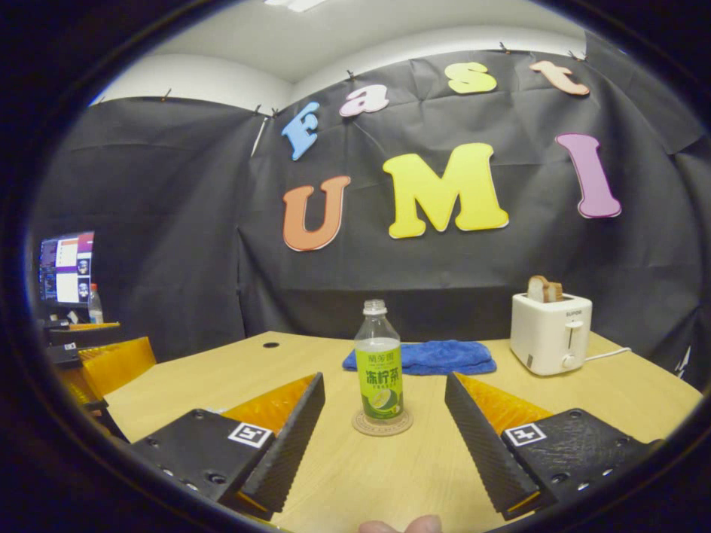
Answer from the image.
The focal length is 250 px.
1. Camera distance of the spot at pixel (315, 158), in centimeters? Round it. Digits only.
99
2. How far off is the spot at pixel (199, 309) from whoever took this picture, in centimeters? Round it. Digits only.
89
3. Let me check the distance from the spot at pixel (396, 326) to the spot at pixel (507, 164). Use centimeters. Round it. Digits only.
69
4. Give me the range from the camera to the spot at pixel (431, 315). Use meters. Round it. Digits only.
0.68
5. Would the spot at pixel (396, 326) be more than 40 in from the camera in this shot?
no
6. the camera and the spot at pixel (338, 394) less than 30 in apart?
yes
